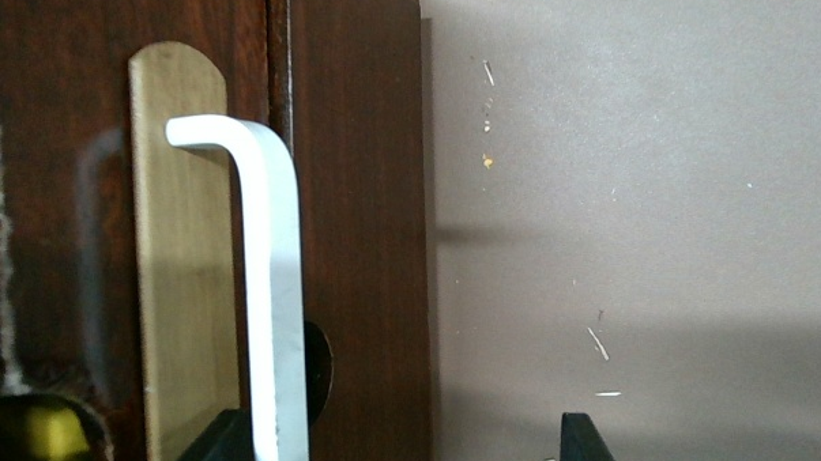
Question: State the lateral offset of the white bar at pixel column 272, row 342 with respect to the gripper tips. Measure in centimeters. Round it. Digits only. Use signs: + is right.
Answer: -3

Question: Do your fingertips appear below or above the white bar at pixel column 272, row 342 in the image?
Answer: below

